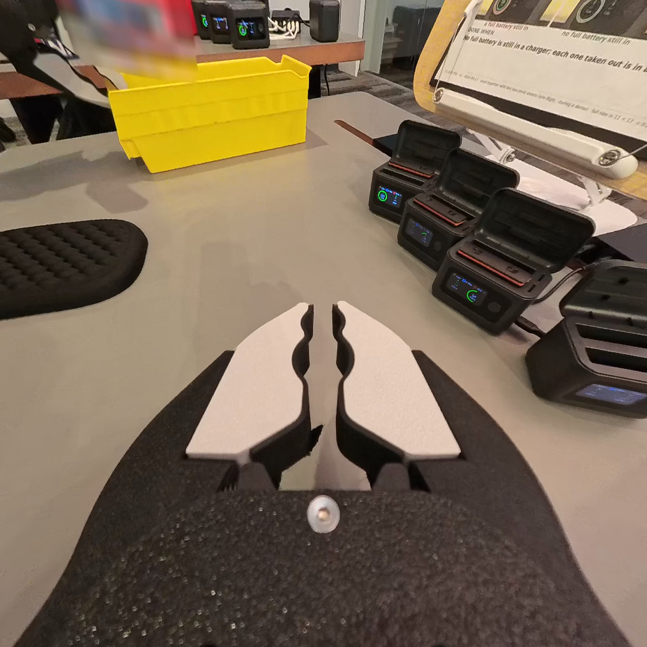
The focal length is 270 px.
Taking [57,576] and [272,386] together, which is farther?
[57,576]

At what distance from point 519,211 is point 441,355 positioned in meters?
0.14

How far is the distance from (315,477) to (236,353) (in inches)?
4.81

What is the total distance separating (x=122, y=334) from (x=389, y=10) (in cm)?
494.2

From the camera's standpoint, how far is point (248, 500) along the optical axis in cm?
5.1

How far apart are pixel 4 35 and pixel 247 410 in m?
0.51

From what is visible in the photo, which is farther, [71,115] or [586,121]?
[71,115]

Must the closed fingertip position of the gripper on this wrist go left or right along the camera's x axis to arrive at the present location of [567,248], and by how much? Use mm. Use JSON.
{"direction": "right", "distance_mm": 190}

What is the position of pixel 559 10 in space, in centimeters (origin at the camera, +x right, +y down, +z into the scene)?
(20.9, -27.7, 24.0)

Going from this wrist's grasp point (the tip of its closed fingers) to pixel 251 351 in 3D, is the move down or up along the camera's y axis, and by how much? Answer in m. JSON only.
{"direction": "down", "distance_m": 0.018}

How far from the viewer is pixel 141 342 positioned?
23.6 centimetres

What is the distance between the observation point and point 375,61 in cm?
340.9

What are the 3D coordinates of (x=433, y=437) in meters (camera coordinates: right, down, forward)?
(0.027, 0.028, 0.067)

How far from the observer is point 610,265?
16.5cm

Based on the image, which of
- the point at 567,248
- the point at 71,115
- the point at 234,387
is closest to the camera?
the point at 234,387

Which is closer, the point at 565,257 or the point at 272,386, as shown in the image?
the point at 272,386

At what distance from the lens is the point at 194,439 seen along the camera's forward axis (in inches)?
2.61

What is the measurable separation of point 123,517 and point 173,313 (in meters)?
0.23

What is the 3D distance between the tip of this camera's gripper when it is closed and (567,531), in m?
0.19

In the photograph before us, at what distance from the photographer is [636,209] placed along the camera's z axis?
5.361ft

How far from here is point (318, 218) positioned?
0.35 metres

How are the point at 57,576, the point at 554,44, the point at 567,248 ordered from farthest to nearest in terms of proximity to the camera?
the point at 554,44 → the point at 567,248 → the point at 57,576

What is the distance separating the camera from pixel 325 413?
0.653ft

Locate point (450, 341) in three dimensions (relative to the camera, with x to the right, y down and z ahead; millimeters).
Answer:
(111, 16, 238)

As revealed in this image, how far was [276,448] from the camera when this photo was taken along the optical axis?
6.7 cm

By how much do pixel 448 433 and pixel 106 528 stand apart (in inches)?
2.93

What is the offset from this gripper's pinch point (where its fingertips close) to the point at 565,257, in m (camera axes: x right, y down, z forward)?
(0.191, -0.044, 0.071)
